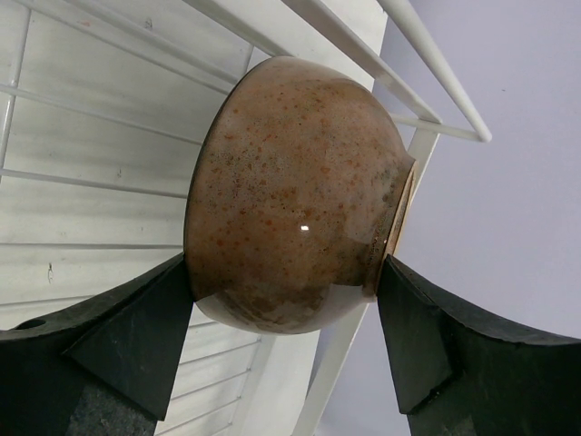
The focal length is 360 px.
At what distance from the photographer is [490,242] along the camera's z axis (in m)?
0.322

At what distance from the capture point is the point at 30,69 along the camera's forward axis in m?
0.147

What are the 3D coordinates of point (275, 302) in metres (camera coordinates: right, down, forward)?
(-0.007, 0.028, 0.117)

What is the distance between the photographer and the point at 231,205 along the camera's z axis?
11.1 centimetres

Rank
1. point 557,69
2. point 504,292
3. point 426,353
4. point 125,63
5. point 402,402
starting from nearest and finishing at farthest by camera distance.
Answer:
point 426,353 → point 402,402 → point 125,63 → point 557,69 → point 504,292

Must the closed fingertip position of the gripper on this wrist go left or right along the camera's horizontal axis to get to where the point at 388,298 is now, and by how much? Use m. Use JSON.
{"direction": "right", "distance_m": 0.038}

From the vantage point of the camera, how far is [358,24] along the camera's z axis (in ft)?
0.922

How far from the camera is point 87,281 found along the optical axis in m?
0.200

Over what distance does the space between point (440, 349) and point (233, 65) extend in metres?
0.194

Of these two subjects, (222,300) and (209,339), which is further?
(209,339)

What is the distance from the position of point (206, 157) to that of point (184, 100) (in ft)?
0.347

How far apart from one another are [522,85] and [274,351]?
0.337 meters

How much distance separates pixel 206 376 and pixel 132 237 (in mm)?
165

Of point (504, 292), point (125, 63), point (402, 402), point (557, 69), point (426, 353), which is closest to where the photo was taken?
point (426, 353)

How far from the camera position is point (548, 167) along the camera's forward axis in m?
0.281

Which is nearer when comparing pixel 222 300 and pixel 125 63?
pixel 222 300

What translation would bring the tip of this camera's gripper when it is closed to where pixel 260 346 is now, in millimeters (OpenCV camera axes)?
(-32, 112, 208)

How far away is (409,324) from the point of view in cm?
10.2

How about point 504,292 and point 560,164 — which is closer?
point 560,164

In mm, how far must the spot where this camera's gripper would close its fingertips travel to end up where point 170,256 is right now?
117

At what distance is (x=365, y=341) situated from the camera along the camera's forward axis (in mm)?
444

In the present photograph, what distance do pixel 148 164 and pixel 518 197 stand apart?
0.289 m

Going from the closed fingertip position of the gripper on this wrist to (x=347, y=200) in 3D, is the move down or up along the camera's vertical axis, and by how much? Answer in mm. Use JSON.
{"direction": "up", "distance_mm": 24}

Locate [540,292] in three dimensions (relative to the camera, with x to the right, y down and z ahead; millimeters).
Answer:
(208, 65, 302)

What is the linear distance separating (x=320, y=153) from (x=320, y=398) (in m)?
0.190

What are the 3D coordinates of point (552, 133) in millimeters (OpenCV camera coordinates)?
(198, -65, 275)

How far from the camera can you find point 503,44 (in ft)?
0.937
